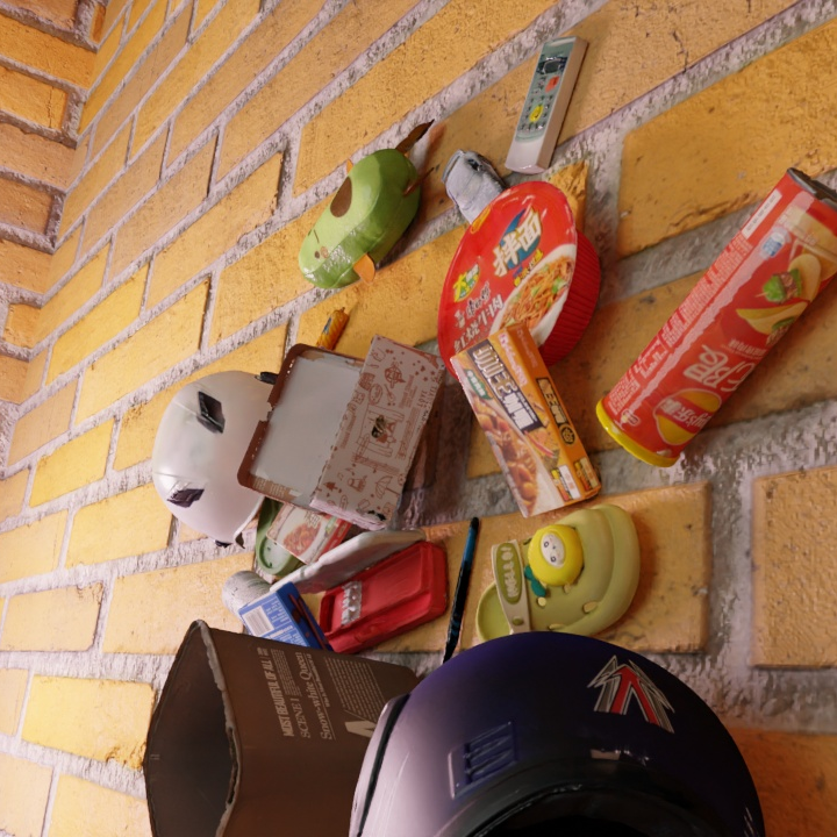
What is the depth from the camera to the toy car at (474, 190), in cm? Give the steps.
Edge pixels: (449, 158), (490, 202)
Actual size parallel to the image plane ≈ 6.3 cm
Size in the image = √((490 - 449)² + (202 - 158)²) = 60 px
Focal length ≈ 1070 px
Depth = focal length · actual size / size in the image = 1070 · 6.3 / 60 = 112.3 cm
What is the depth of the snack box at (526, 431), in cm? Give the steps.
Edge pixels: (489, 336), (569, 505)
Actual size parallel to the image plane ≈ 15.7 cm
Size in the image = √((569 - 489)² + (505 - 336)²) = 187 px
Depth = focal length · actual size / size in the image = 1070 · 15.7 / 187 = 89.8 cm
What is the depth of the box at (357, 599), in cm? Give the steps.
Edge pixels: (312, 611), (445, 550)
Actual size parallel to the image plane ≈ 14.6 cm
Size in the image = √((445 - 312)² + (611 - 550)²) = 146 px
Depth = focal length · actual size / size in the image = 1070 · 14.6 / 146 = 107.0 cm
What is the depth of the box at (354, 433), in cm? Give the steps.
Edge pixels: (376, 336), (315, 511)
Actual size parallel to the image plane ≈ 19.3 cm
Size in the image = √((376 - 315)² + (511 - 336)²) = 185 px
Depth = focal length · actual size / size in the image = 1070 · 19.3 / 185 = 111.6 cm
